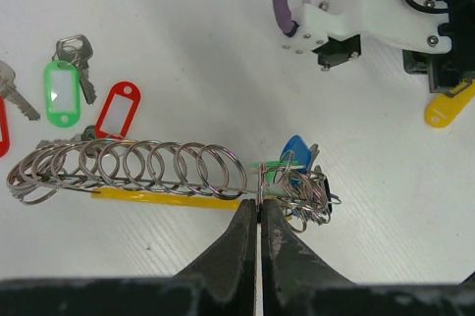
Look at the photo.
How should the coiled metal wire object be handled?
Hold it gently so that its thin wire loops don't get bent or catch on other things.
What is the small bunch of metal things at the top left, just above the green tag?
Keys
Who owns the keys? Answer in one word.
Unknown
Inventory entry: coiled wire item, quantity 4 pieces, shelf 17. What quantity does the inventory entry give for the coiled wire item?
The entry gives a quantity of 4 pieces.
Would you mind estimating how wide the green tag @ column 61, row 92 is? (in inches)
0.9
